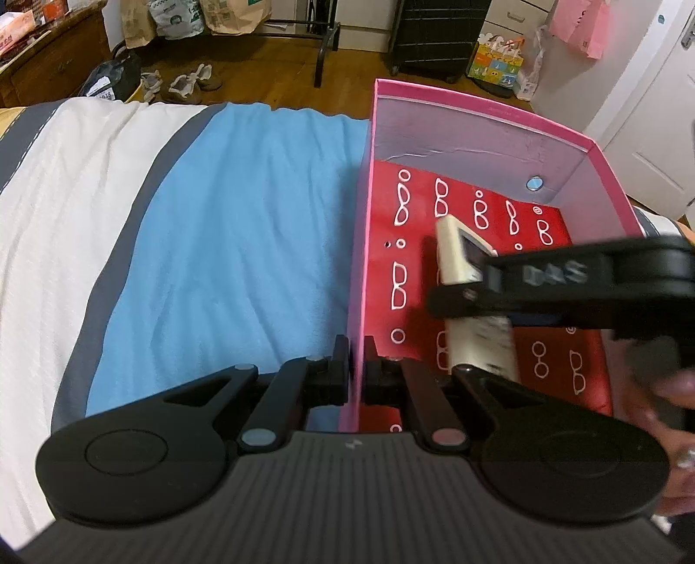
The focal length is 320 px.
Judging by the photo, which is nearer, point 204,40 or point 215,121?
point 215,121

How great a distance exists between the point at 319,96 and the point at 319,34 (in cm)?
49.8

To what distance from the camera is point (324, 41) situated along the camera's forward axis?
96.6cm

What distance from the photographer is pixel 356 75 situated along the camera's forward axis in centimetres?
115.1

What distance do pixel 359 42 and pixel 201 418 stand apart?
1.612 m

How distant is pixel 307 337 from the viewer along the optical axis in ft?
0.672

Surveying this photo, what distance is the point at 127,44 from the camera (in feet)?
2.931

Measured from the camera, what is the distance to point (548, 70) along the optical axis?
3.725 ft

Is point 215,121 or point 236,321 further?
point 215,121

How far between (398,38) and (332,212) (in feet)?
3.997

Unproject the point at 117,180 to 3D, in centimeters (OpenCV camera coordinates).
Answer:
(-24.9, -9.6, 26.4)

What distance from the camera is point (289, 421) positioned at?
0.222 feet

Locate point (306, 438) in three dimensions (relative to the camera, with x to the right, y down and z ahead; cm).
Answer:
(-1.0, 3.5, 6.1)

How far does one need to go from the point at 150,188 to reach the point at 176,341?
6.27 inches

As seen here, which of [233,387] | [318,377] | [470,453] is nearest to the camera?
[470,453]

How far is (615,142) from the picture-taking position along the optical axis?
36.86 inches

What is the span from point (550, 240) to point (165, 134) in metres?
0.419

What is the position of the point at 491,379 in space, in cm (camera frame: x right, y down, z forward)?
(3.9, 3.1, 8.5)

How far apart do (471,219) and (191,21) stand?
1.344 metres

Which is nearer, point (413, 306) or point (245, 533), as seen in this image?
point (245, 533)

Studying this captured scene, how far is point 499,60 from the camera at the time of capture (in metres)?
1.193

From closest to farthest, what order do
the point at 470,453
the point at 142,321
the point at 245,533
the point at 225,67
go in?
the point at 245,533, the point at 470,453, the point at 142,321, the point at 225,67

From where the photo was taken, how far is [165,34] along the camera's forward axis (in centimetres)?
89.0
